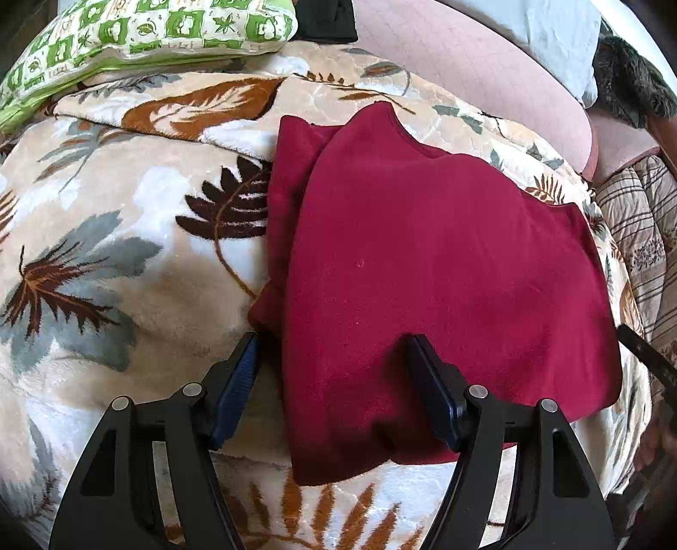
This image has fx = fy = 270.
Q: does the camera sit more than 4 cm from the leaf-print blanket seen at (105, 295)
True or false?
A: true
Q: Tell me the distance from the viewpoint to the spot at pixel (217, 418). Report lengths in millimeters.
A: about 64 mm
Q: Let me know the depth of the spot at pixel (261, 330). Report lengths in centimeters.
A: about 12.0 cm
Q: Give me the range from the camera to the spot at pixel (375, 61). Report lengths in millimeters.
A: about 296 mm
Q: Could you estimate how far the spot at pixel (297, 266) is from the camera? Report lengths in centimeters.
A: about 11.2 cm
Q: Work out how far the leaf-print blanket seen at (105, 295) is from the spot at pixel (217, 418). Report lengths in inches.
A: about 4.0 in
